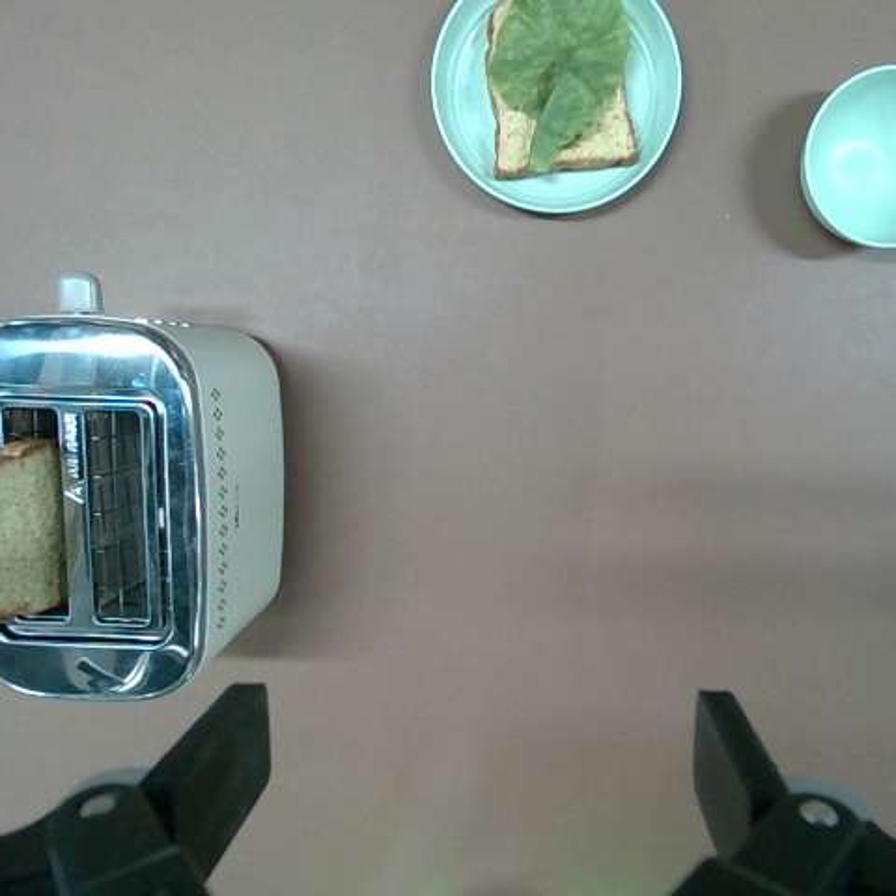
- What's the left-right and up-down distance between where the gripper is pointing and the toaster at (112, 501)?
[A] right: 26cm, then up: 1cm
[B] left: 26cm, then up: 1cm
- B
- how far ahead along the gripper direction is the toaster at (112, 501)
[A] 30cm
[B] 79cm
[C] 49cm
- A
